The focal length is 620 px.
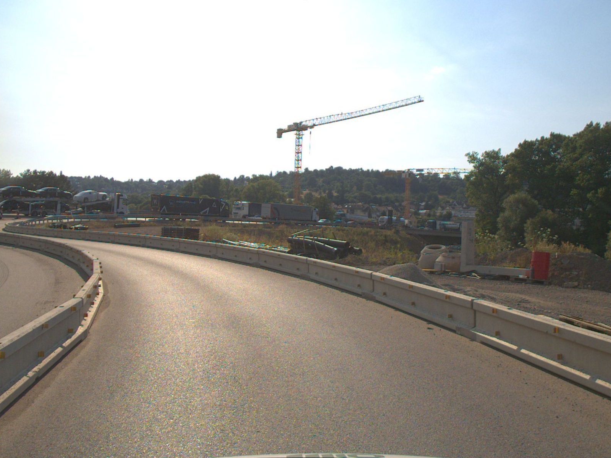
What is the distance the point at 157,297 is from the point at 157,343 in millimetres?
4917

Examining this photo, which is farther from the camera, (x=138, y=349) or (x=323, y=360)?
(x=138, y=349)

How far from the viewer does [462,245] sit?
2330 centimetres

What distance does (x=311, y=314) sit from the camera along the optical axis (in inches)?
405

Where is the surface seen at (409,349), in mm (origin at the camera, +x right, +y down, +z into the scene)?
(1257, 1398, 7500)

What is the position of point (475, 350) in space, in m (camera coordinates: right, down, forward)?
(2.06, 1.40, 7.49)

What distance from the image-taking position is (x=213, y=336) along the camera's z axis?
8.41 metres

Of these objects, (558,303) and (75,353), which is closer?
(75,353)

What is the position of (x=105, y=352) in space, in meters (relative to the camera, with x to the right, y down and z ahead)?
(-2.39, 1.41, 7.38)

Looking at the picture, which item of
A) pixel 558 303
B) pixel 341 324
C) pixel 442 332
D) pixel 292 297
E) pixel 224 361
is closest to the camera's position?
pixel 224 361

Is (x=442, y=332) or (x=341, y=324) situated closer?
(x=442, y=332)

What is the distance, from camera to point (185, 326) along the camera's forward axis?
30.2 feet

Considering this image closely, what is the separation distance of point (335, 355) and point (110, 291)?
314 inches

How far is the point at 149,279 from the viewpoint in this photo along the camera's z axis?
637 inches

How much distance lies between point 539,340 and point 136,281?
36.5ft

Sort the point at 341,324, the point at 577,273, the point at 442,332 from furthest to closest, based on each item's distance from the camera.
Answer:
the point at 577,273 > the point at 341,324 > the point at 442,332

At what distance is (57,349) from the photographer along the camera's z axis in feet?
22.3

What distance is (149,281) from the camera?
15.6 m

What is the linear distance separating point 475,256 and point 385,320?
16831mm

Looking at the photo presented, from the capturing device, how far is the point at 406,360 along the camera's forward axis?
6.94 m

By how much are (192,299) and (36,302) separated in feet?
9.62

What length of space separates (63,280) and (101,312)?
589 cm

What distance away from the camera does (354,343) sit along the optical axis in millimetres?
7915
